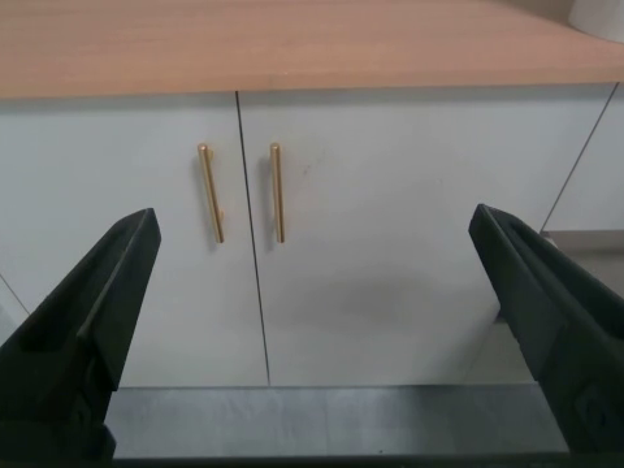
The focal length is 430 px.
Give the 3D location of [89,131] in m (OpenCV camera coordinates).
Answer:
(-0.237, -0.109, 0.434)

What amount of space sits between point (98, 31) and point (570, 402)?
0.555 metres

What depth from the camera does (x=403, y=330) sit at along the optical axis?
0.741m

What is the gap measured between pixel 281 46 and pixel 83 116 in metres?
0.218

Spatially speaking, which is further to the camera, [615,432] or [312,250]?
[312,250]

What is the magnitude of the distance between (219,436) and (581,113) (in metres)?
0.842

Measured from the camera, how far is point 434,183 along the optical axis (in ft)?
1.702

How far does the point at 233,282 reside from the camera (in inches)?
24.63

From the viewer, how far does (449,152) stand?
1.598 feet

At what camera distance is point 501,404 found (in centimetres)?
95.0

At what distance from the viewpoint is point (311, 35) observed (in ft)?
1.508

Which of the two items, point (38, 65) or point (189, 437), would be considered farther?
point (189, 437)

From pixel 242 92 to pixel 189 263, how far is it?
0.892ft

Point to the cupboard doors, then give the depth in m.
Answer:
(248, 272), 0.611 m

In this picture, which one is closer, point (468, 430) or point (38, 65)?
point (38, 65)

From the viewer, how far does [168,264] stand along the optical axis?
58.8 cm

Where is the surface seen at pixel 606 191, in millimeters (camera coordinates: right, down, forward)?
(366, -53, 548)

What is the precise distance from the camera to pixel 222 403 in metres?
0.922
